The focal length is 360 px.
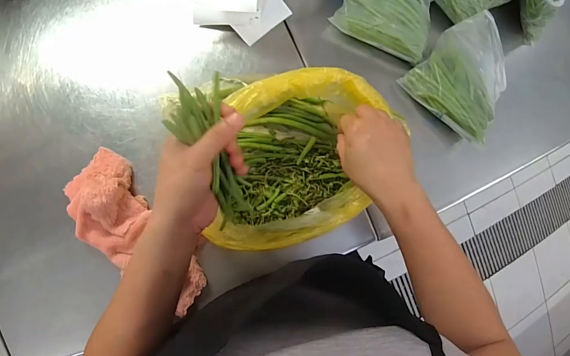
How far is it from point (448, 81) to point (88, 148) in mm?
476

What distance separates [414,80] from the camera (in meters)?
0.44

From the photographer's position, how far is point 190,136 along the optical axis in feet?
0.94

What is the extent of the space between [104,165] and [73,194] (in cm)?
6.4

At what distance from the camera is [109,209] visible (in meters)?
0.38

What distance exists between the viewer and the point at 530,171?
4.819 feet

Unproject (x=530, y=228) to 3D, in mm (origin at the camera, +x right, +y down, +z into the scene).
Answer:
(1193, 238, 1454)

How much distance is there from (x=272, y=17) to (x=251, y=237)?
287 millimetres

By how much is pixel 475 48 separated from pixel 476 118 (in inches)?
4.50

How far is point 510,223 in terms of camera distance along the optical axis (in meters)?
1.44

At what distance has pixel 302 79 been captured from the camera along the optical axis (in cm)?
37.8

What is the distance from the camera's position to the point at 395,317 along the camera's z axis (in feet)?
0.81

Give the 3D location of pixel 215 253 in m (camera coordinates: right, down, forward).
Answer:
(-0.083, 0.089, 0.414)

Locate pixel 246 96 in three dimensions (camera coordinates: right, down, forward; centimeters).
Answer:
(-4.0, -8.4, 36.7)

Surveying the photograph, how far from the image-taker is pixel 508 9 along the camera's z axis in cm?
50.0

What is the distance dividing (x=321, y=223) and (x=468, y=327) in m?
0.19

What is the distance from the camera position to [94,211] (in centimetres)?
36.2

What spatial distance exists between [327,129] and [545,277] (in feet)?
5.39
